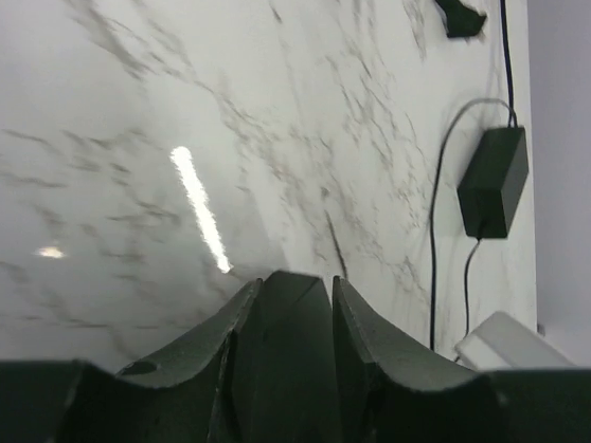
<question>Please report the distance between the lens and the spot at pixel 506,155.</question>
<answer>Looks like 37.7cm.</answer>
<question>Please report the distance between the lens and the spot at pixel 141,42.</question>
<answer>Looks like 13.3cm.</answer>
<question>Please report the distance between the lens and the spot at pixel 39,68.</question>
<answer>Looks like 11.1cm.</answer>
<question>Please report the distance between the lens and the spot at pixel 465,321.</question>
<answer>Looks like 40.7cm.</answer>
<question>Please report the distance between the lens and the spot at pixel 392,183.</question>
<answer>Looks like 27.1cm.</answer>
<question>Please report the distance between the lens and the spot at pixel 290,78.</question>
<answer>Looks like 18.9cm.</answer>
